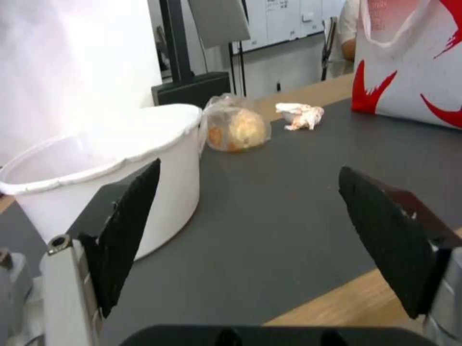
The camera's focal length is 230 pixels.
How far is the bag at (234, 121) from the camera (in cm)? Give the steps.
True size ≈ 11.3 cm
Edge pixels: (207, 125), (264, 118)
Apparent size = √((264 − 207)² + (125 − 118)²) = 57 px
Depth = focal length × true size ÷ apparent size = 230 × 11.3 ÷ 57 = 45.6 cm
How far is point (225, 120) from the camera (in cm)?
44.8
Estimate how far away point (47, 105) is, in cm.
67.9
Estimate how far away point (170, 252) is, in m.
0.262
